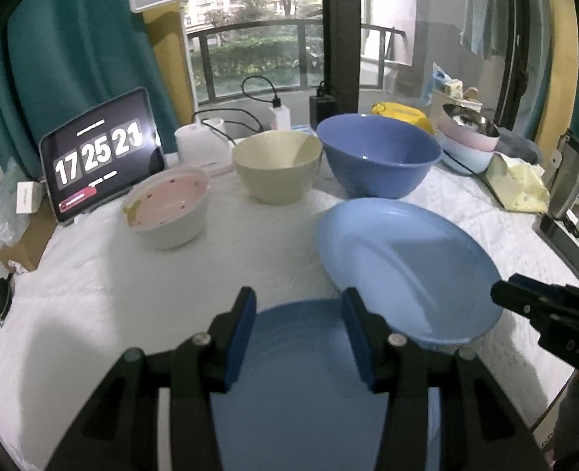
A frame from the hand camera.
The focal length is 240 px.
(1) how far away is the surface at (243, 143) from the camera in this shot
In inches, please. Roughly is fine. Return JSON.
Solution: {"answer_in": 12}
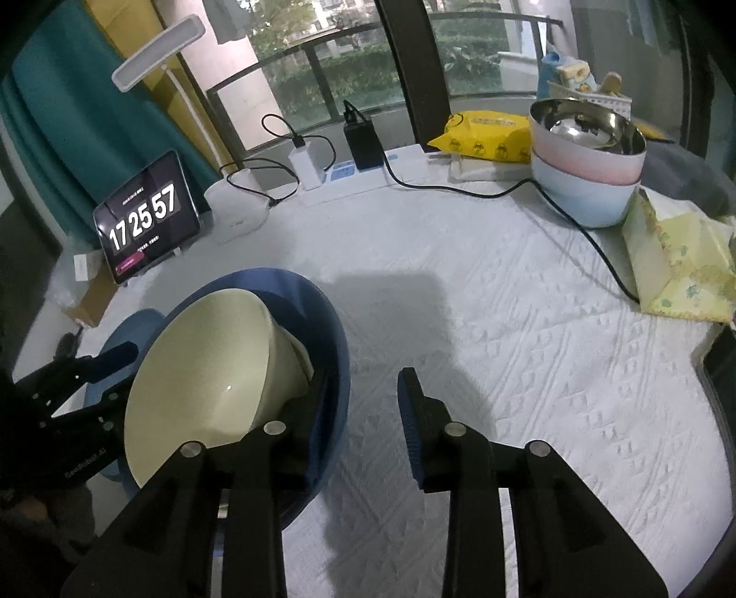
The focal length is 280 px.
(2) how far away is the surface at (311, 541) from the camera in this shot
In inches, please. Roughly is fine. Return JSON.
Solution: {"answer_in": 5}
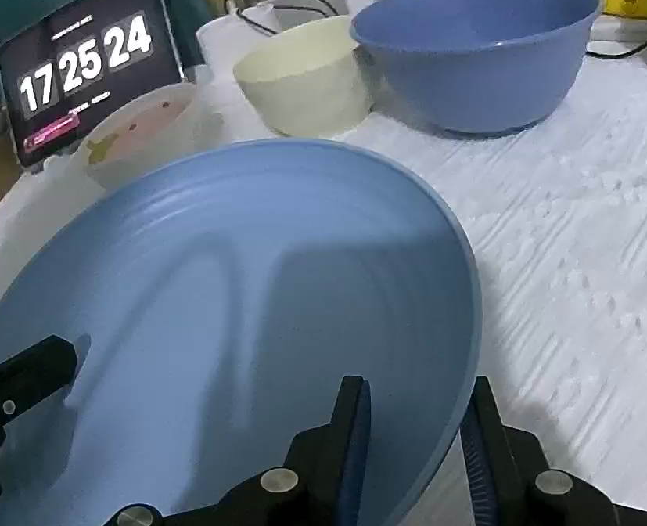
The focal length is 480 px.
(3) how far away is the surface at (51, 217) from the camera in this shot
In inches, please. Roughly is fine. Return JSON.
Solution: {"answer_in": 17}
